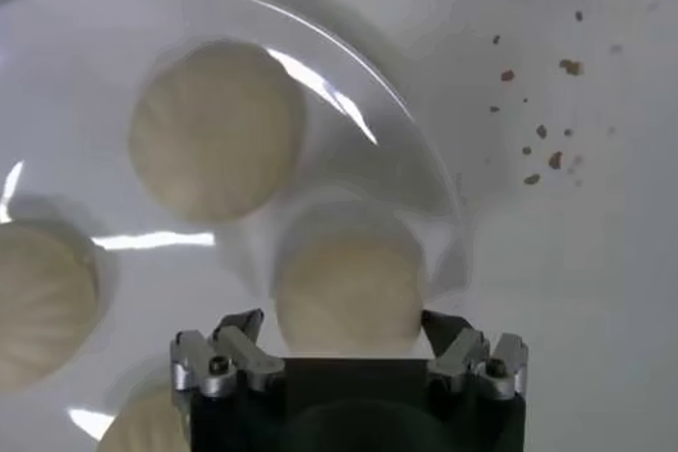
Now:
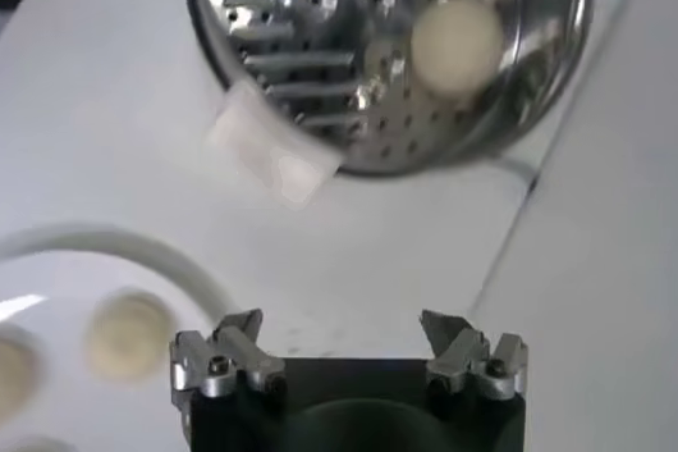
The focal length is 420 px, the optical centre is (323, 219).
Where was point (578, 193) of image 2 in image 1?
out of view
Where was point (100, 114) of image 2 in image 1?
out of view
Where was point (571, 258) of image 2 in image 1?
out of view
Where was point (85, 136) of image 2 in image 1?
out of view
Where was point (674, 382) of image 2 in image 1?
out of view
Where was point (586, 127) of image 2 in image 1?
out of view
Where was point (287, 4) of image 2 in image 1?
out of view
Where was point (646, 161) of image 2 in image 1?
out of view
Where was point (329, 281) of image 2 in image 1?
out of view
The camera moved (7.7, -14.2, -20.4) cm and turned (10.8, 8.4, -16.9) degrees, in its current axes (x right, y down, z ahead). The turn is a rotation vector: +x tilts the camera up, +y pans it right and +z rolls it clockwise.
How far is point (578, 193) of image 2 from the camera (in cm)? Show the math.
In image 1: out of view, so can't triangulate
Estimated depth ≈ 54.1 cm
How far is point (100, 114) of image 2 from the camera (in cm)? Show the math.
In image 1: out of view, so can't triangulate
Estimated depth ≈ 41.7 cm
